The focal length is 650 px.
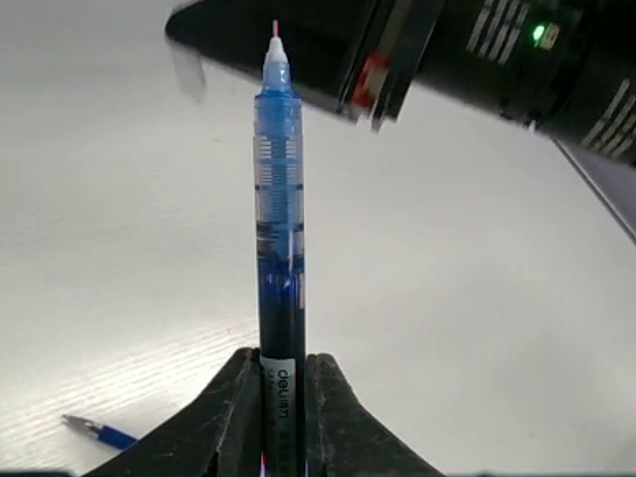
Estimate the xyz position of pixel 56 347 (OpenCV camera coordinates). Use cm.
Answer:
(-17.3, 7.3, 41.8)

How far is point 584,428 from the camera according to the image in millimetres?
562

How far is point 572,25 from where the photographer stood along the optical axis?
0.772 feet

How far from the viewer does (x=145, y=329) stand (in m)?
0.452

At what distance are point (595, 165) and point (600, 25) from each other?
0.679 meters

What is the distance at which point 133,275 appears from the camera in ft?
1.558

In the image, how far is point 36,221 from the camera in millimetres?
471

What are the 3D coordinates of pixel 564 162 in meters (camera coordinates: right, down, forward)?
(0.308, -0.094, 0.816)

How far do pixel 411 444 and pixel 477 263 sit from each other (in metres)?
0.220

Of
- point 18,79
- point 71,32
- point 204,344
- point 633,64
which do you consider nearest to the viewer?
point 633,64

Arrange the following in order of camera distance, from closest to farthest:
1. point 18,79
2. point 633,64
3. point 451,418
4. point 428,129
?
point 633,64
point 451,418
point 18,79
point 428,129

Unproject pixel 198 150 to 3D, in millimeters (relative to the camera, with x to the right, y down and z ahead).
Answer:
(-106, -77, 577)

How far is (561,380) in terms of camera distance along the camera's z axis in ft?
1.923

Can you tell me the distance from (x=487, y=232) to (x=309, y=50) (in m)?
0.461

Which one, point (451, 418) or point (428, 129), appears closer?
point (451, 418)

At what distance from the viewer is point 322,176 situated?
0.621 m

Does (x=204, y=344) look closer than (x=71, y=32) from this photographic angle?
Yes

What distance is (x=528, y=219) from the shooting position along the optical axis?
71.2cm

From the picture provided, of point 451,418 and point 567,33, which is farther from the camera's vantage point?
point 451,418

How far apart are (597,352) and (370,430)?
605 mm

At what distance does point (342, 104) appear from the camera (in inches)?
9.55

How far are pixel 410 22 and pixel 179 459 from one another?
191mm

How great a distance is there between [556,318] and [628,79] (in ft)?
1.445
